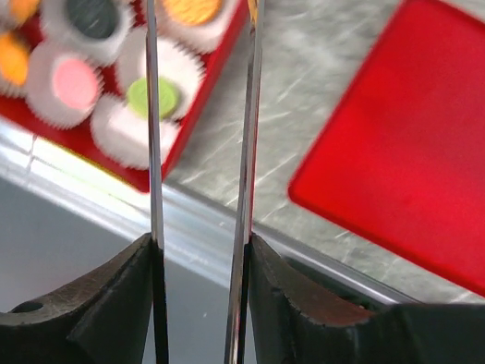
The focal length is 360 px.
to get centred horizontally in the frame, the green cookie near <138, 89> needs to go right.
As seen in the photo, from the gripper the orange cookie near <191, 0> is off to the left.
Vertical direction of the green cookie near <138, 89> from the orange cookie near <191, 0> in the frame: down
